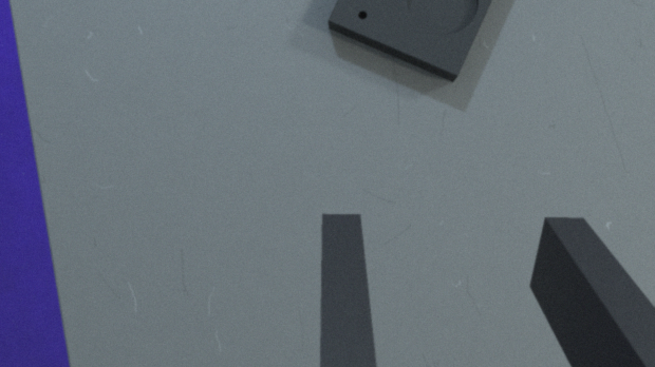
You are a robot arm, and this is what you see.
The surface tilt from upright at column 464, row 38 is 90°.
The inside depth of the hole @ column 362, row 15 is 7 mm.
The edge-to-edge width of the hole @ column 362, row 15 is 5 mm.
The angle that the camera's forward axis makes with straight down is 4°.
